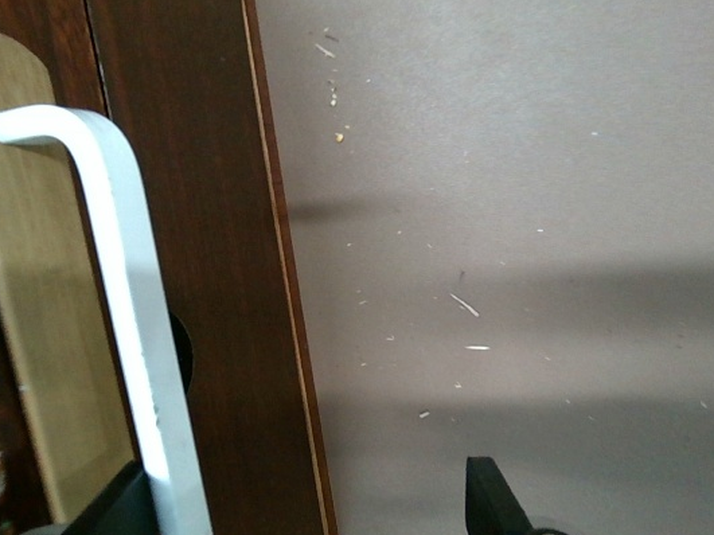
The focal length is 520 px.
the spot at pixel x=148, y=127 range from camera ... 7.3 in
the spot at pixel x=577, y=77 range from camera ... 8.8 in
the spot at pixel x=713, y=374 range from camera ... 9.0 in
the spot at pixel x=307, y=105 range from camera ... 10.4 in
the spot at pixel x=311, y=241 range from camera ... 11.0 in
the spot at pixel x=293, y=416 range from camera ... 10.8 in
